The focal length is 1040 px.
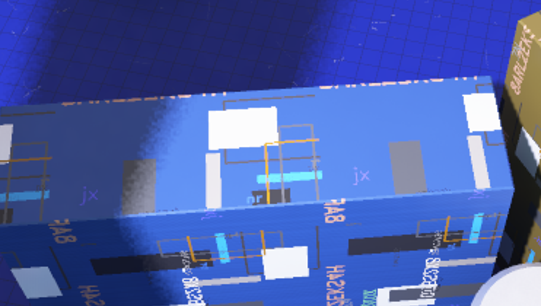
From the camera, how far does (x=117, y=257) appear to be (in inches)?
17.91

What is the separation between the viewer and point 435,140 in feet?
1.439

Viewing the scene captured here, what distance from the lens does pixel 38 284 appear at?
1.549 feet

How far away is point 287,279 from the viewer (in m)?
0.481

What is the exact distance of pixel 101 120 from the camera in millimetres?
454

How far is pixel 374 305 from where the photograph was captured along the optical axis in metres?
0.511

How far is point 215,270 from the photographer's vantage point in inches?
18.50
